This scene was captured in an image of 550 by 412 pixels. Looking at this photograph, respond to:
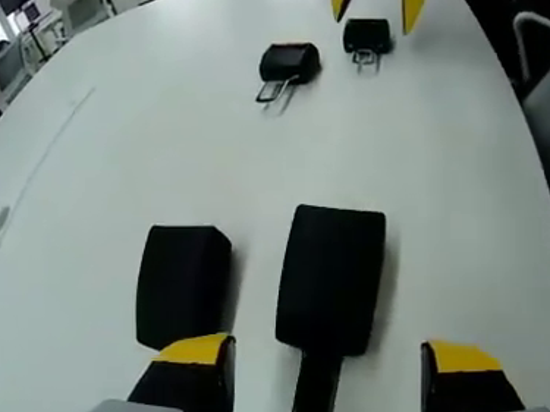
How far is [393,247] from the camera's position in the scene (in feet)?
0.572

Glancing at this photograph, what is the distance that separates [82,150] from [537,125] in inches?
18.78

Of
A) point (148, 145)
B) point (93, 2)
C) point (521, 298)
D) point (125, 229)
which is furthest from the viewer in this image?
point (93, 2)

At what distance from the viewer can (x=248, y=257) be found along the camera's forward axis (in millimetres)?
195

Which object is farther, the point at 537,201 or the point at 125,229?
the point at 125,229

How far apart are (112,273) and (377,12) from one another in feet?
1.391

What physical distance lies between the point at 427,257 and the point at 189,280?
0.137m

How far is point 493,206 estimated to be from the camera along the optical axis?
0.169 m

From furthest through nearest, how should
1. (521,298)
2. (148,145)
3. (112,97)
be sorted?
(112,97), (148,145), (521,298)

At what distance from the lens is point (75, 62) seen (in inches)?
21.79

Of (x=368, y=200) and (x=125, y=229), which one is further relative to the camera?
(x=125, y=229)

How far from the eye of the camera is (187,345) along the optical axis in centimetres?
9.6

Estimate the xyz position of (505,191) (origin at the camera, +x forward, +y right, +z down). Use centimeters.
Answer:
(17.1, 15.7, -0.9)

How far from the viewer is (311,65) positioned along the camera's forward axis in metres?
0.274

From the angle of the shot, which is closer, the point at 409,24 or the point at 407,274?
the point at 407,274

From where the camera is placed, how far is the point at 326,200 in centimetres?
20.3

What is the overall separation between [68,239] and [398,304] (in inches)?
11.00

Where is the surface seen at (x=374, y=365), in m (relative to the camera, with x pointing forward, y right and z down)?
(0.142, 0.049, 0.085)

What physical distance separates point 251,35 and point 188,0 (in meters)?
0.345

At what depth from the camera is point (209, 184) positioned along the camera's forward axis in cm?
23.6

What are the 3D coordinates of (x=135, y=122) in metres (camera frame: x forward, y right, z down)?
(0.315, -0.158, -0.090)

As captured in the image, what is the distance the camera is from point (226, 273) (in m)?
0.183

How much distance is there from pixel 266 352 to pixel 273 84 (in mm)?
233
